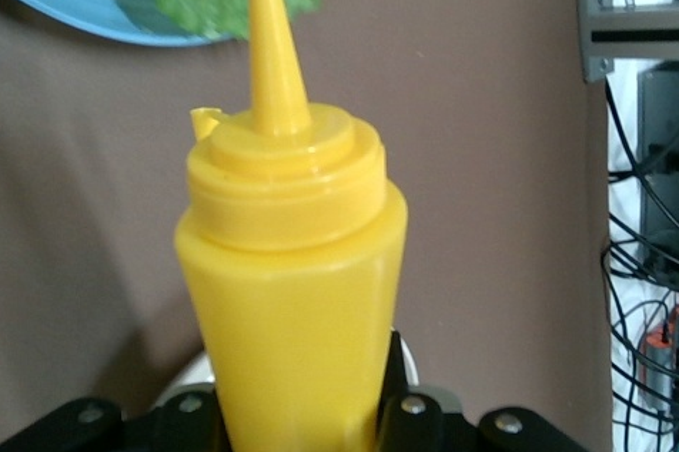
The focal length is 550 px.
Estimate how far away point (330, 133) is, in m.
0.095
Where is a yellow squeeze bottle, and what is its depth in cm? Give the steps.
Pixel: (290, 241)
Endpoints: (178, 224), (401, 256)
Size in the image = sqrt((401 - 178)^2 + (256 - 224)^2) = 225 px
True size: about 4.1 cm
Distance = focal length * true size / size in the image = 550 * 4.1 / 225 = 10.0 cm
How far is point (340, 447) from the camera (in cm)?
11.2
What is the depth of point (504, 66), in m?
0.420
